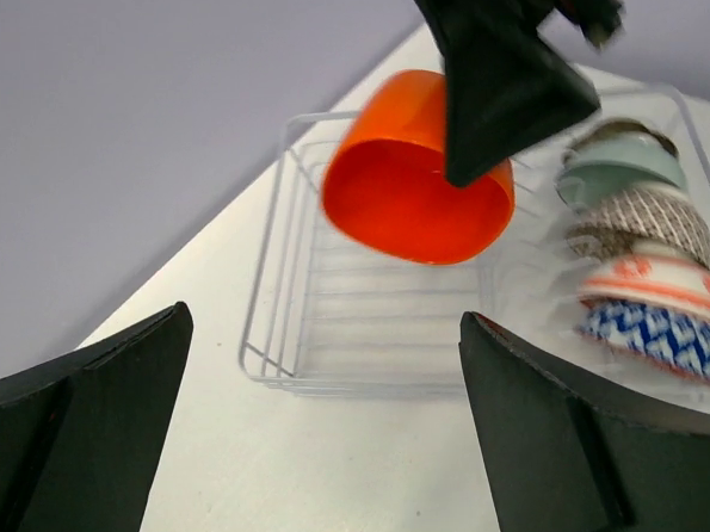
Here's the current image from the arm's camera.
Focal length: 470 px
| depth to the orange-red bowl at (414, 173) | 12.5 in |
| depth to the spot at (59, 36) | 15.3 in |
| depth to the spot at (529, 212) | 21.6 in |
| depth to the spot at (20, 319) | 19.3 in |
| depth to the spot at (13, 466) | 2.7 in |
| depth to the spot at (316, 495) | 16.8 in |
| more distant: the spot at (414, 443) or the spot at (548, 230) | the spot at (548, 230) |
